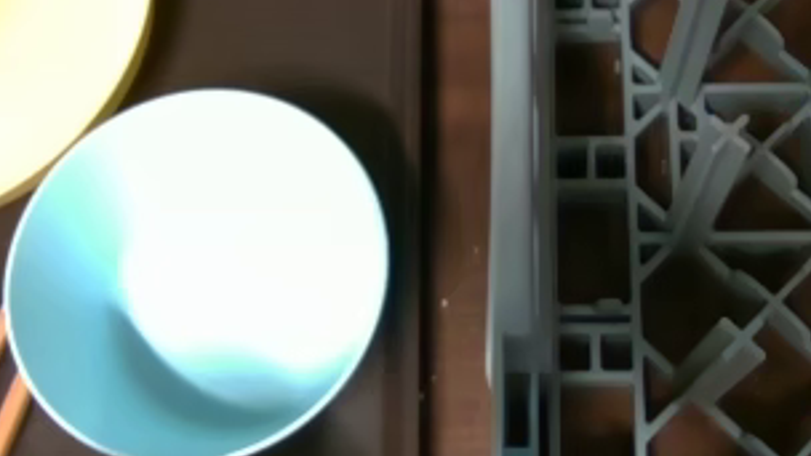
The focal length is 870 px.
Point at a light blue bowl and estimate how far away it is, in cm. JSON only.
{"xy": [196, 276], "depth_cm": 30.5}
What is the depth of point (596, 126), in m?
0.310
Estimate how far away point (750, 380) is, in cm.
28.5
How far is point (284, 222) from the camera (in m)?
0.305
